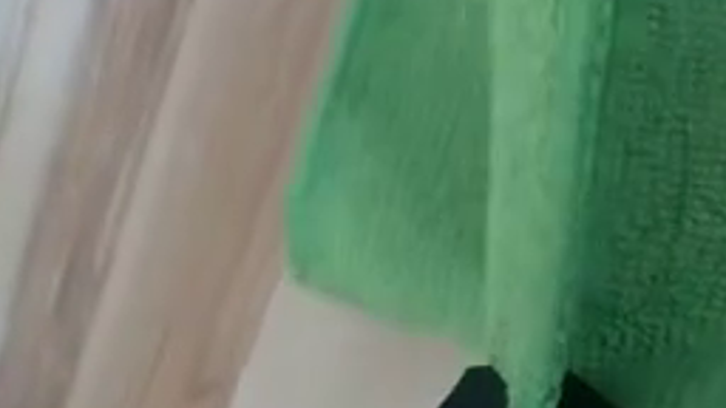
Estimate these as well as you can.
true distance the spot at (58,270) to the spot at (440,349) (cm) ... 10.1
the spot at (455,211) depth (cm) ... 14.1
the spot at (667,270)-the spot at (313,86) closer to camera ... spot at (667,270)
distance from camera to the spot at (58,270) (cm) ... 20.8
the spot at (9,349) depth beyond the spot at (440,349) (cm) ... 6.9
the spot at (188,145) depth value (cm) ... 18.6
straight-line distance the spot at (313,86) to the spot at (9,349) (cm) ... 10.3
